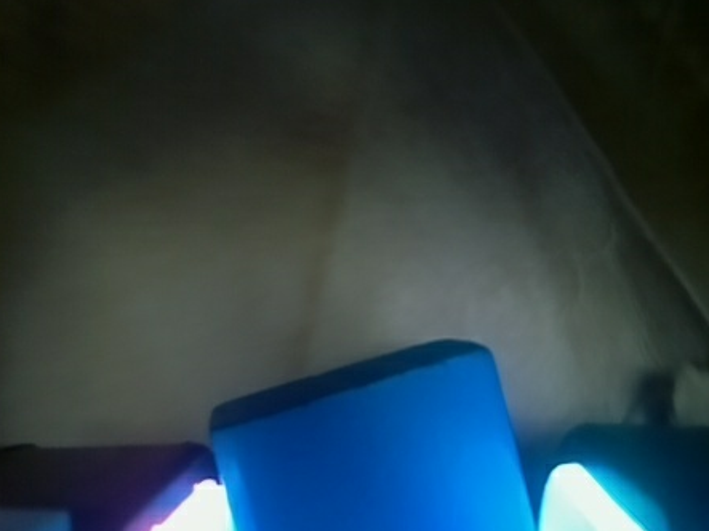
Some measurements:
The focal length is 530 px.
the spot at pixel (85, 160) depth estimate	8.7 cm.
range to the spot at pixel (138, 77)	8.9 cm.
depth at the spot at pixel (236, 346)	8.4 cm.
